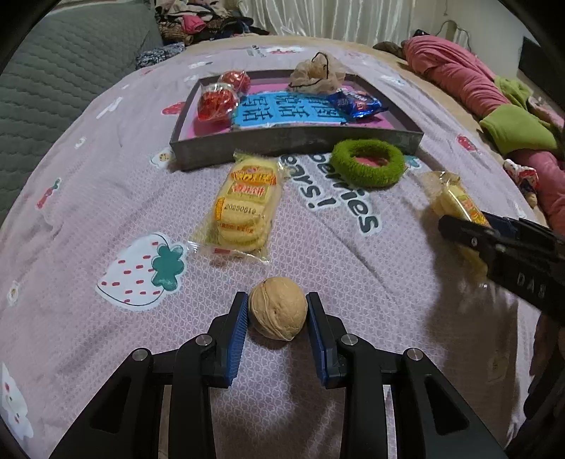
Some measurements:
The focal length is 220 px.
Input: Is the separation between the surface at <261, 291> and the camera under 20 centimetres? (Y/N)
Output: Y
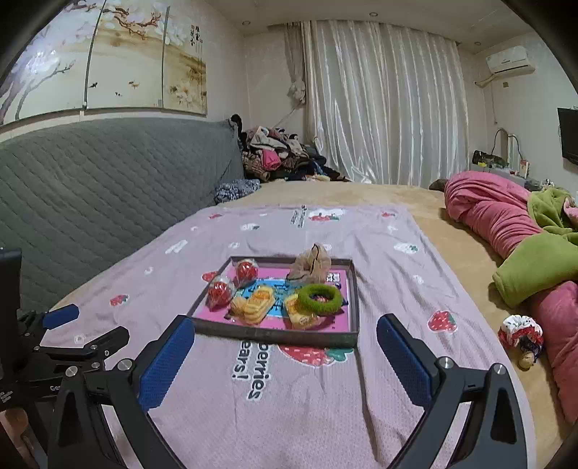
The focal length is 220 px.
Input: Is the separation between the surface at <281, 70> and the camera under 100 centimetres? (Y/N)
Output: N
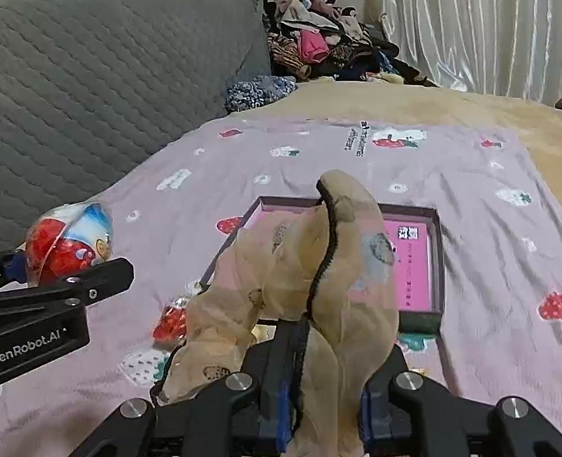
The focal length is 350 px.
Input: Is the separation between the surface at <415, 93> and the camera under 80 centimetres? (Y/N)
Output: N
